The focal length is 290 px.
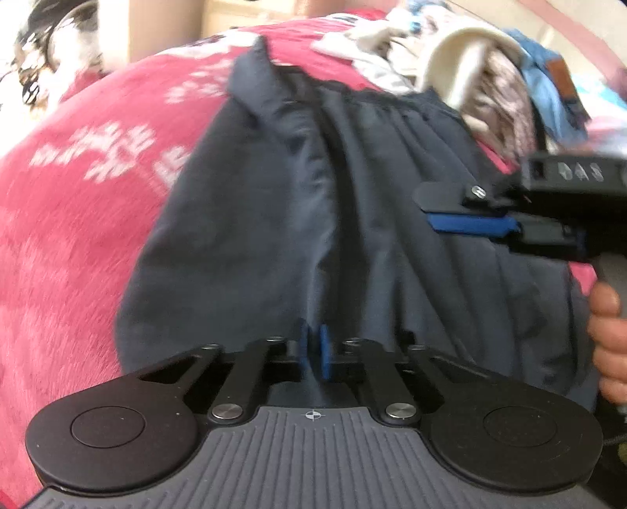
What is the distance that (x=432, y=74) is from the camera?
34.3 cm

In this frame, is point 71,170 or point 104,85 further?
point 104,85

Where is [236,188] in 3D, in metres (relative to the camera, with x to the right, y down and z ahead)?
(-0.054, -0.048, 0.194)

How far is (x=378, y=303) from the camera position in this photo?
16.7 cm

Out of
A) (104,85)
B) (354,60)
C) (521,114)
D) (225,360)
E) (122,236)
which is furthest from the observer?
(354,60)

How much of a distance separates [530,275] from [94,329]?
344 millimetres

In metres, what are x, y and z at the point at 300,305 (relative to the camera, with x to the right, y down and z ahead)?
(-0.008, 0.027, 0.164)

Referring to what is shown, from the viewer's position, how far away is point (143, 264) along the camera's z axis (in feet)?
0.493

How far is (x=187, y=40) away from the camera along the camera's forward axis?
3.535 feet

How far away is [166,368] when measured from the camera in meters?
0.078

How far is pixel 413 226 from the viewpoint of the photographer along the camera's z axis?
0.701 feet

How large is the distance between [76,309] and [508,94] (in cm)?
52.0

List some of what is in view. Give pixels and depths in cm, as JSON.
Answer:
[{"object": "pink blanket", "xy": [78, 243], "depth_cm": 14.7}, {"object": "dark shorts", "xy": [274, 219], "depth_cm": 19.0}]

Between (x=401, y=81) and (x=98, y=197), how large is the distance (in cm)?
42.6

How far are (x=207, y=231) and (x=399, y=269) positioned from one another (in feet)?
0.404

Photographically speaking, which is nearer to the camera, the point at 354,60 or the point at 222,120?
the point at 222,120

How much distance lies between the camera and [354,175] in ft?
0.702

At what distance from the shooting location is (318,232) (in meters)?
0.181
